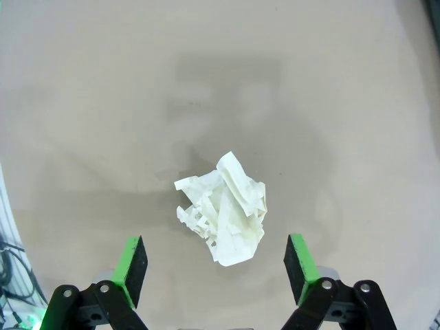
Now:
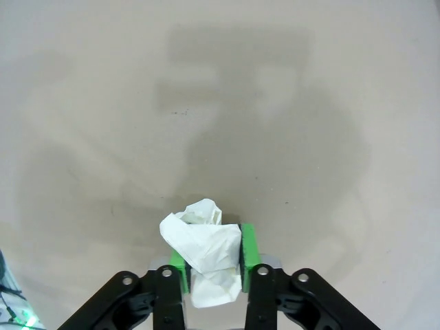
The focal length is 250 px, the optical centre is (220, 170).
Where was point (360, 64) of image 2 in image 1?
[332, 62]
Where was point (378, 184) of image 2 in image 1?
[356, 157]
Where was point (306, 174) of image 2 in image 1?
[295, 148]
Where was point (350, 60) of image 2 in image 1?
[324, 58]
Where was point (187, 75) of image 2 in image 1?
[200, 74]
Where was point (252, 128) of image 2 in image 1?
[250, 113]
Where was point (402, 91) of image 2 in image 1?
[369, 81]
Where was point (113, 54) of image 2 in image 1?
[141, 58]
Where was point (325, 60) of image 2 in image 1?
[304, 59]
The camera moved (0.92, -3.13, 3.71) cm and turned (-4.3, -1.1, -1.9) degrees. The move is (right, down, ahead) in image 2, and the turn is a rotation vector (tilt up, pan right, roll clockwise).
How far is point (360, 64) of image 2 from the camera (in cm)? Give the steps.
Same point in image 1: (332, 62)
Lens distortion: too large to triangulate
Depth by eye: about 12.6 cm
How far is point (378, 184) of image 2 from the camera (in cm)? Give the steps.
Same point in image 1: (356, 157)
Lens distortion: too large to triangulate
Depth by eye: about 15.0 cm
